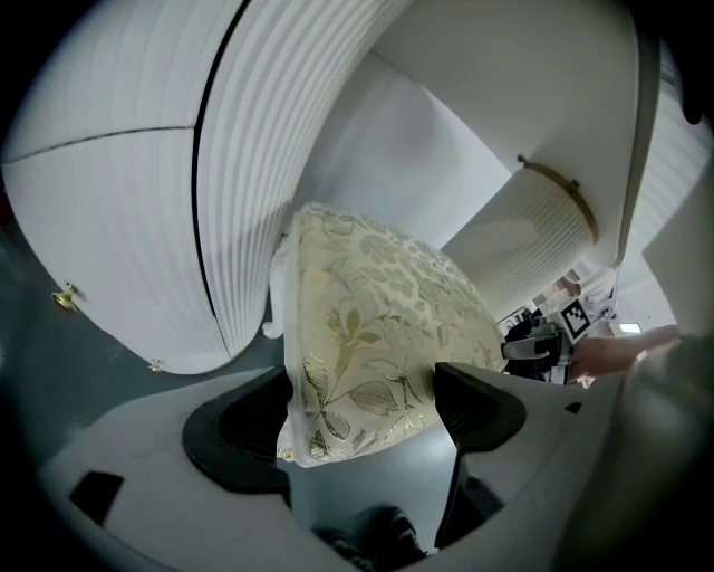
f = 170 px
Input: Depth reading at the surface at column 404, row 359? (in inches) Number only.
Output: 3.8
Input: How far away from the viewer does the surface at column 299, row 282 sit? (in inches) Number only.
Output: 4.4
Input: Depth-wise, how much farther is the surface at column 446, row 270 than the surface at column 422, row 379? (in inches) Number only.
Output: 4.4
